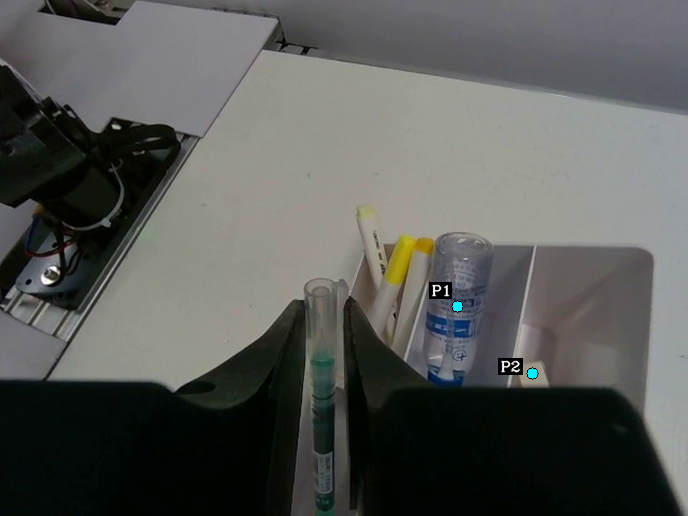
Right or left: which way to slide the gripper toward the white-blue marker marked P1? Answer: right
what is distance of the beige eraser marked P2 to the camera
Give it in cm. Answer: 24.5
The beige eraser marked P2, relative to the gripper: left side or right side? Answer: right
